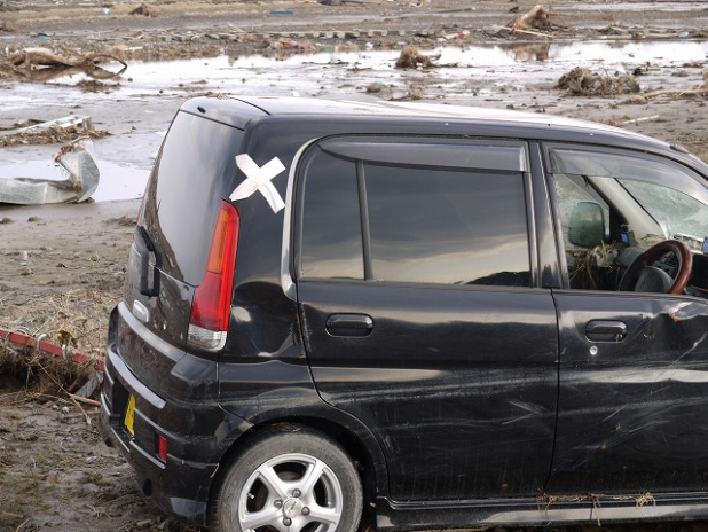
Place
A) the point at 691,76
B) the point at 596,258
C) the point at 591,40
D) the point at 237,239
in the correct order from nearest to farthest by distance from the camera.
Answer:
the point at 237,239
the point at 596,258
the point at 691,76
the point at 591,40

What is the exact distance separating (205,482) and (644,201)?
248cm

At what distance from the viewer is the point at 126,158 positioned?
15.7 m

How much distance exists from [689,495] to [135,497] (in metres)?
2.37

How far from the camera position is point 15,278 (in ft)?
30.3

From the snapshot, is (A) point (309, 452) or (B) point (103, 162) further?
(B) point (103, 162)

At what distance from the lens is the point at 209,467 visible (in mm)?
4004

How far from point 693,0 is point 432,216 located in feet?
233

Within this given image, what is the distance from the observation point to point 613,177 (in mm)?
4547

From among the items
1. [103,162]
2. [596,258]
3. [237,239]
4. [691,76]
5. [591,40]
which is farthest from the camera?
[591,40]

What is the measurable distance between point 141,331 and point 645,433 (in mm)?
2018

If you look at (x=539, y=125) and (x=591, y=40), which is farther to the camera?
(x=591, y=40)

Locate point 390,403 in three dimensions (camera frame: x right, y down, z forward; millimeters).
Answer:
(132, 502, 4137)

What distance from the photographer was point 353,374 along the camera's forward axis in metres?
4.07

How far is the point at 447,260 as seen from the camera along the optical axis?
4.25 m

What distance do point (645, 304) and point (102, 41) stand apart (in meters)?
36.9

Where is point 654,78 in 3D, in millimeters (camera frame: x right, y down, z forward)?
(7404, -4612, 27750)

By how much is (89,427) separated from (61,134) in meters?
11.7

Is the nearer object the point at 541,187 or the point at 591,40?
the point at 541,187

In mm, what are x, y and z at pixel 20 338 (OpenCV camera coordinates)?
(-1876, 409, 6332)

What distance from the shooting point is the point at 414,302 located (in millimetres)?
4117

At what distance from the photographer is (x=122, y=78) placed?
2781 centimetres

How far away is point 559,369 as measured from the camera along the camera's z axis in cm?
429
